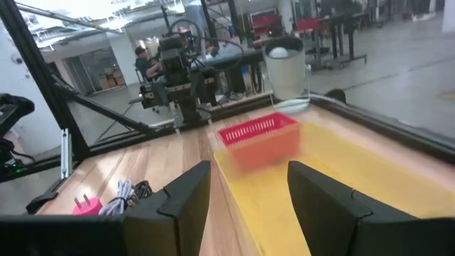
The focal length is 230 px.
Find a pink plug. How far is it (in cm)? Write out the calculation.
Pixel: (87, 208)
Endpoints: (76, 204), (102, 204)
Size in the image = 102 − 76 = 26 px
Physical size ≈ 3.5 cm
Depth = focal length × physical size / size in the image = 230 × 3.5 / 26 = 31.0 cm
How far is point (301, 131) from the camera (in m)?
0.430
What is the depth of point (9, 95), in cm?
81.2
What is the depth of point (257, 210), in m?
0.343
